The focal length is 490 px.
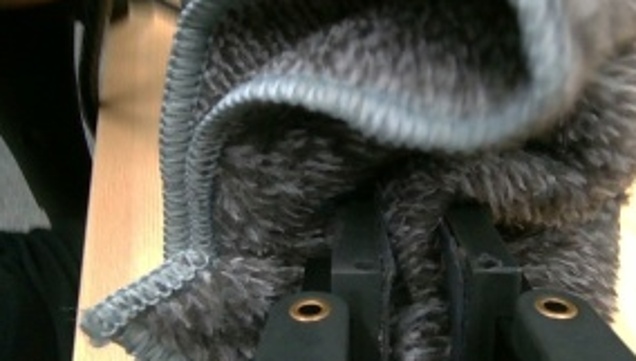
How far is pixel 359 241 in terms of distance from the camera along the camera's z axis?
8.2cm

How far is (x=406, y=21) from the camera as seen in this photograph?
0.078 metres

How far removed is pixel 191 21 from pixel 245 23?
0.010m

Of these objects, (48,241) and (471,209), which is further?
(48,241)

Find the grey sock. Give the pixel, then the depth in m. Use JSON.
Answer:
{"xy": [428, 128], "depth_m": 0.073}

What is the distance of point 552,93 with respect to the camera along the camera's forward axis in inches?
2.58

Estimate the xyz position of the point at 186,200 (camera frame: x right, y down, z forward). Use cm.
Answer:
(-2.7, 0.4, 10.4)

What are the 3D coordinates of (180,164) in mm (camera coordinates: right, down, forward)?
(-28, -3, 103)

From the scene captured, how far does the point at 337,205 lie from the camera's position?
9.6cm

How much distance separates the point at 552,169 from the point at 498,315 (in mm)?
35

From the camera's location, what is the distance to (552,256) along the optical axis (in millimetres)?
97

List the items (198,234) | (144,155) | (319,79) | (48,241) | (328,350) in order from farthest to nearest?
(48,241) → (144,155) → (198,234) → (319,79) → (328,350)

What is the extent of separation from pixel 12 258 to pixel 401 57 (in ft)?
1.022

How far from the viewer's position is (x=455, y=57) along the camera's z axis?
2.92 inches

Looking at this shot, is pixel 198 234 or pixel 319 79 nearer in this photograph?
pixel 319 79

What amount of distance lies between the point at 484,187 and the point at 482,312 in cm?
2.8

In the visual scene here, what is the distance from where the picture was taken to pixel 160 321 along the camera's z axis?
94mm

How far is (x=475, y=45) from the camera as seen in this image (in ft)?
0.239
